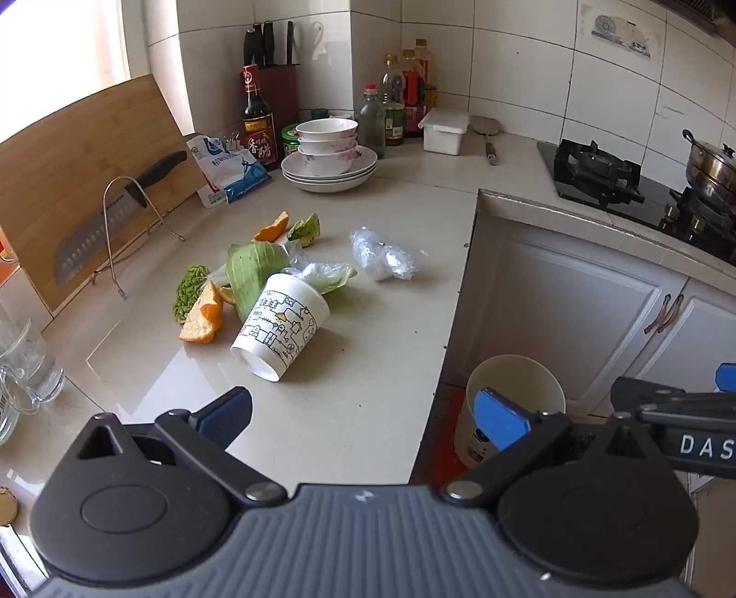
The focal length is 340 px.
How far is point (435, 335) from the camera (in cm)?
35.5
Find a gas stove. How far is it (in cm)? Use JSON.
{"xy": [591, 177], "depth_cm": 68.0}
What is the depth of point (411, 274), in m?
0.387
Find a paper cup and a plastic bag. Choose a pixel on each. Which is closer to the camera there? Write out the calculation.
Paper cup: at (287, 314), depth ≈ 29.9 cm
Plastic bag: at (382, 258), depth ≈ 39.4 cm
Comparison: 29.9 < 39.4
Closer: paper cup
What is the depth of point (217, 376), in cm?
31.9
